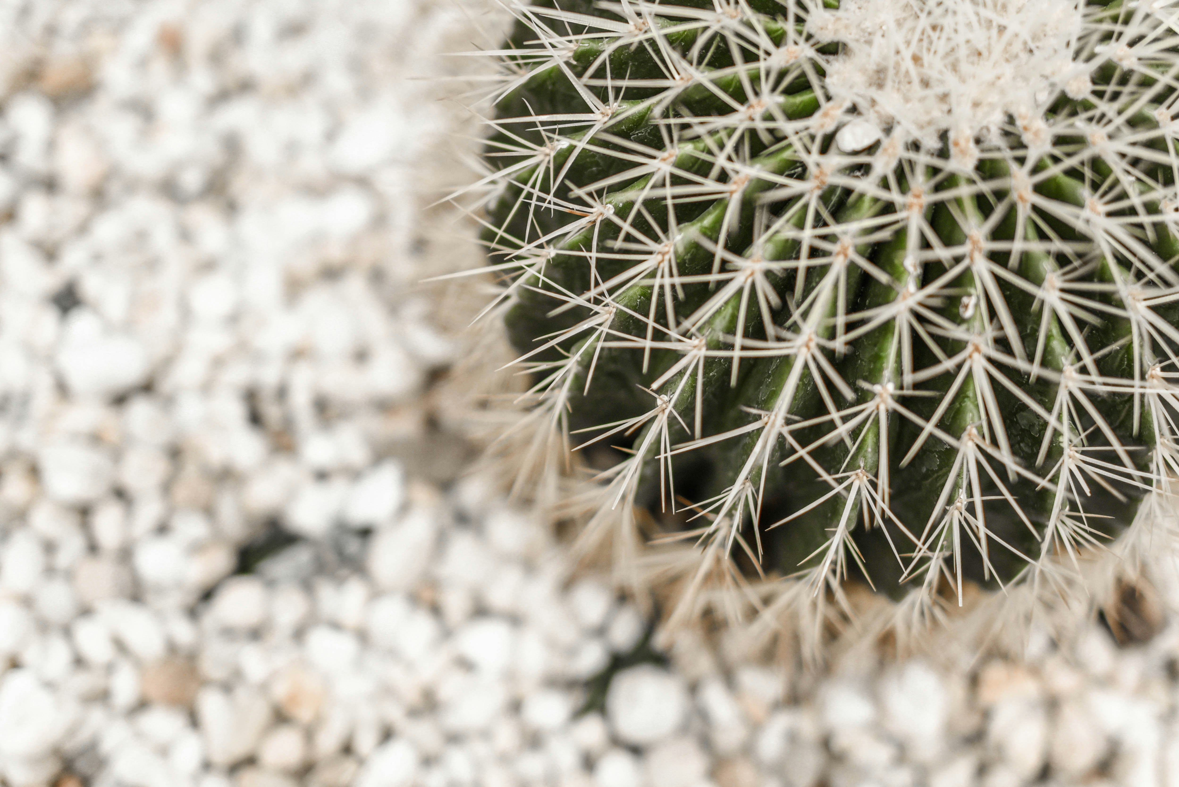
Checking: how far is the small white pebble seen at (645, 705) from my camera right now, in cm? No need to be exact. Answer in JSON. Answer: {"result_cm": 20}
